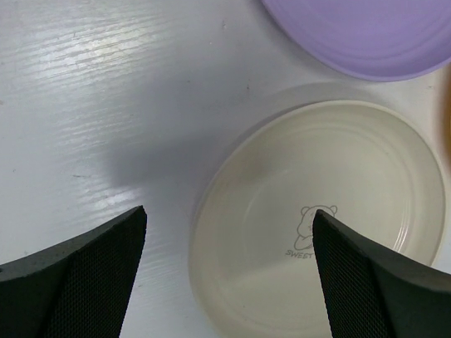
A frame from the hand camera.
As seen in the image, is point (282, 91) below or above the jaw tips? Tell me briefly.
Point (282, 91) appears above the jaw tips in the image.
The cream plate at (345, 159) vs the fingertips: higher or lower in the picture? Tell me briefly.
The cream plate at (345, 159) is higher in the picture.
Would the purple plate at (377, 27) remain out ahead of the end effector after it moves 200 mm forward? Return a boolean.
False
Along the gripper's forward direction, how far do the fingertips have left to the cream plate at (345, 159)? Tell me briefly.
76 mm or so.
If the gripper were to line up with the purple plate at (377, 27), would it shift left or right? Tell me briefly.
The purple plate at (377, 27)? right.
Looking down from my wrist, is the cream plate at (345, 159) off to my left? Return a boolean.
False
